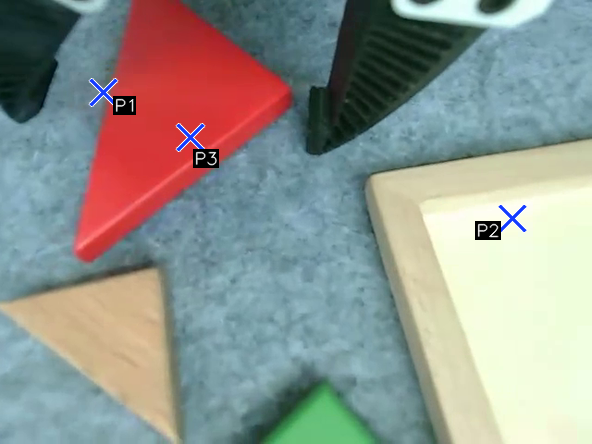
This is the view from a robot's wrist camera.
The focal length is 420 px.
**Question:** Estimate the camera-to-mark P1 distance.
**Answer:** about 12.5 cm

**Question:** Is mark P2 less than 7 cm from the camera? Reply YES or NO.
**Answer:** NO

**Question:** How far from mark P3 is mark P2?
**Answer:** about 8.3 cm

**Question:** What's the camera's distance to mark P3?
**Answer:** about 10.6 cm

